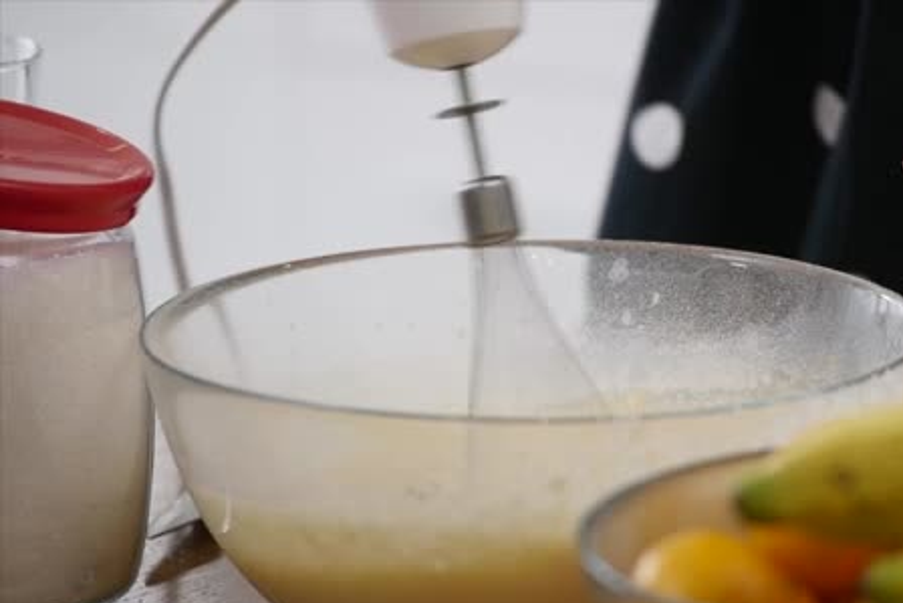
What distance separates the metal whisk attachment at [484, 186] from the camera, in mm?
About 1058 millimeters.
